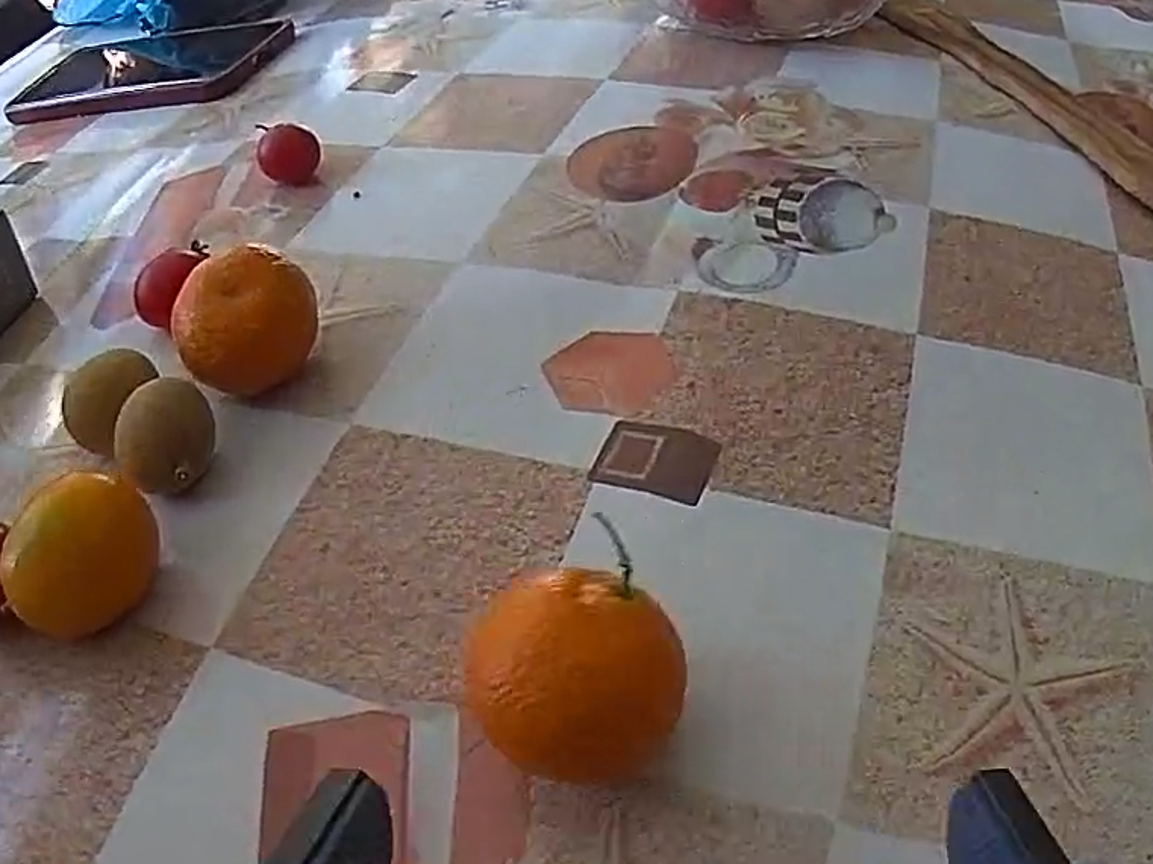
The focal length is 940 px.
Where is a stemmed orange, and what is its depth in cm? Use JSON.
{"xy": [574, 672], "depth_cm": 13.7}
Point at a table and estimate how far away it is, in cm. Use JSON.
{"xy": [1038, 290], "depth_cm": 24.2}
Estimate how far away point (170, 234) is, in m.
0.27
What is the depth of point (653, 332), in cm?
23.0
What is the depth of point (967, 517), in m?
0.19
